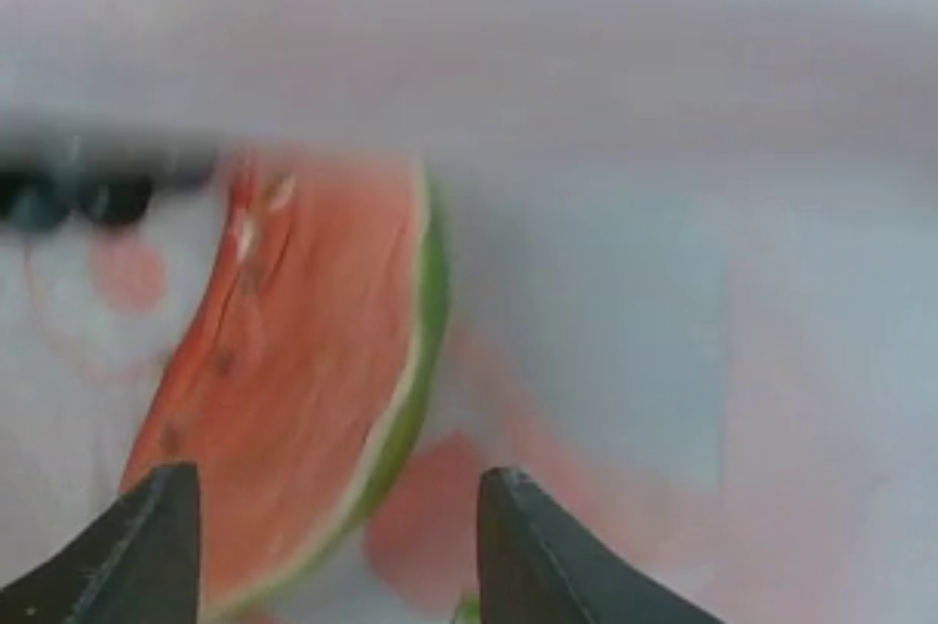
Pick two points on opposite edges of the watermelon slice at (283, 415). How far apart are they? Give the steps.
Physical size ≈ 11.3 cm
Opposite edges: (212, 620), (371, 164)
Size in pixels = √((371 - 212)² + (620 - 164)²) = 483 px
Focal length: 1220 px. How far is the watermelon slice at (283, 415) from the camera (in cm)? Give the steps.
Depth = focal length × physical size / size in pixels = 1220 × 11.3 / 483 = 28.5 cm
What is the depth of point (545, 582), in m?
0.10
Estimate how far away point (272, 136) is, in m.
0.31
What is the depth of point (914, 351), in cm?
32.8
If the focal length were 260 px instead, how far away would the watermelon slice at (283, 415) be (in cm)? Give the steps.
Depth = focal length × physical size / size in pixels = 260 × 11.3 / 483 = 6.1 cm
